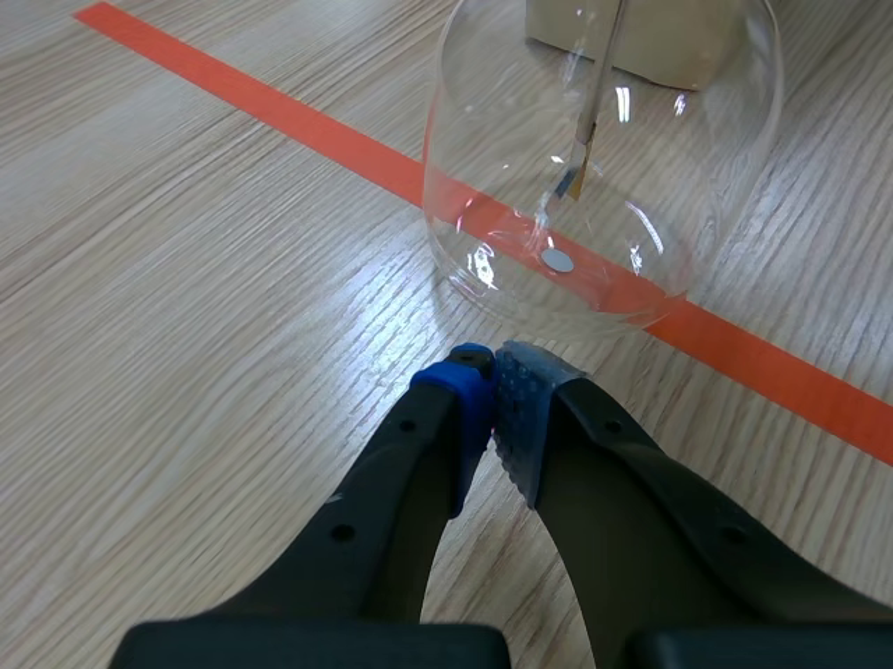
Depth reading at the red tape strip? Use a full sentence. Judging by eye, the red tape strip is 0.163 meters from the camera.
